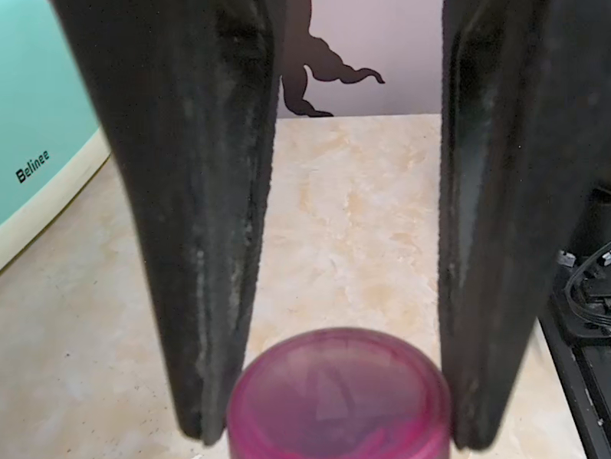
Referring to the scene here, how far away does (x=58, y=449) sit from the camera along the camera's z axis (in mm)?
340

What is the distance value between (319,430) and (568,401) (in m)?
0.335

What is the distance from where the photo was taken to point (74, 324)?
0.425 m

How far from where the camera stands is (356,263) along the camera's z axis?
0.452m

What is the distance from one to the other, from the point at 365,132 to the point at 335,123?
0.045m

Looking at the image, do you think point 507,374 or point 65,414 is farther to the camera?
point 65,414

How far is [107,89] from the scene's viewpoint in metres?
0.055

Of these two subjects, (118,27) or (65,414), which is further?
(65,414)

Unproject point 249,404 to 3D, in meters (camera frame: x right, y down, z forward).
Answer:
(-0.008, 0.024, 0.075)

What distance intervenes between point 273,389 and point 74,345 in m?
0.375

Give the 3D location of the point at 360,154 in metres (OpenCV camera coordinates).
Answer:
(0.066, -0.080, 0.591)

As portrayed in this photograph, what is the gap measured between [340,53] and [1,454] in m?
0.554

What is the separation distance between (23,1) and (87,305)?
26.5cm

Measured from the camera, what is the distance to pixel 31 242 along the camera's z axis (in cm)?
50.9

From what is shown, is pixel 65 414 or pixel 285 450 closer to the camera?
pixel 285 450

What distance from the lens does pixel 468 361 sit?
0.219 feet

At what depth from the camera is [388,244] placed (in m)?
0.468

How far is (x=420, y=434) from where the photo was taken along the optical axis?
0.223 feet

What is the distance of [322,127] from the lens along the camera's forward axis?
65.0 cm

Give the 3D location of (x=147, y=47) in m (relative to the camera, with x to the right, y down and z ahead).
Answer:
(-0.016, -0.017, 0.053)
